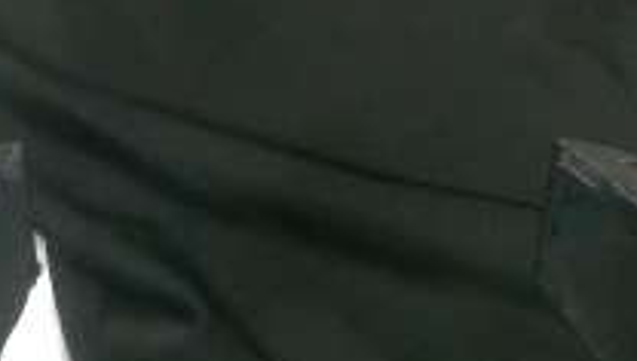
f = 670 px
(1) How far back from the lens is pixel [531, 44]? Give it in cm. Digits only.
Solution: 19.1
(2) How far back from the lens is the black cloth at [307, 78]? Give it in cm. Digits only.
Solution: 16.6
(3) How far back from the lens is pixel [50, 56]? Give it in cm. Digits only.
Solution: 14.7
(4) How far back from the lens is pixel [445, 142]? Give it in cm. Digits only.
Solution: 16.9
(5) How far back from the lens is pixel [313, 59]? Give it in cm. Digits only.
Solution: 16.8
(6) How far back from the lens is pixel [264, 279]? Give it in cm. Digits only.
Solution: 14.1
